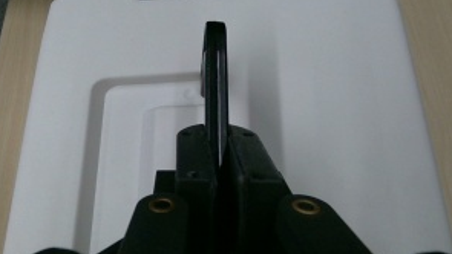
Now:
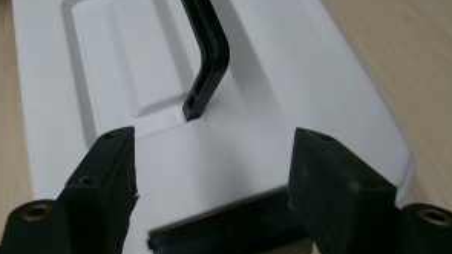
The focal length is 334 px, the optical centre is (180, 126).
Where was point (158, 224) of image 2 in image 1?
out of view
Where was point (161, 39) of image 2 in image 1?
hidden
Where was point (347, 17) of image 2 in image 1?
[439, 135]
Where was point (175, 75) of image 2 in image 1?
out of view
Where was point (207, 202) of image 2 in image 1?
out of view
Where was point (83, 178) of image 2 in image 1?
on the gripper
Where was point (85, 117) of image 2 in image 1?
out of view
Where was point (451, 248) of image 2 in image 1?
on the gripper
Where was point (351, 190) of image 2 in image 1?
on the gripper
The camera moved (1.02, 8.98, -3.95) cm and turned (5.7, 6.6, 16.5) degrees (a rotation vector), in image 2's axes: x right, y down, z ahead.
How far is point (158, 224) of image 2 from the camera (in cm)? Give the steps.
Match in image 1: out of view, so can't triangulate
Estimated depth ≈ 14.6 cm
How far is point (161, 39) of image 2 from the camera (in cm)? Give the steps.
Match in image 1: hidden, so can't triangulate
Estimated depth ≈ 18.6 cm
